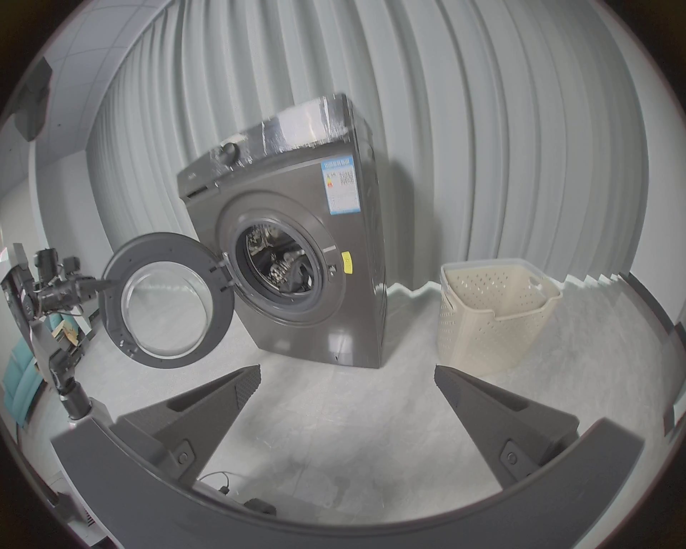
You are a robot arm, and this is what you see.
From the look of it, the point at 372,438 is 46 cm from the camera.
From the camera, the point at 458,140 is more distant than the point at 345,431 by 14 cm.
The distance between the lens and the point at 409,205 is 82 cm.
Relative to the camera, the point at 259,339 sits at a depth of 78 cm.
Straight-line distance, the point at 259,339 to the point at 345,431: 53 cm.
In this image, the depth of the point at 392,292 is roughly 108 cm.
The distance from the camera to the point at 434,156 is 71 cm.
The segment joining the point at 372,438 and the point at 392,292 has a length of 77 cm.
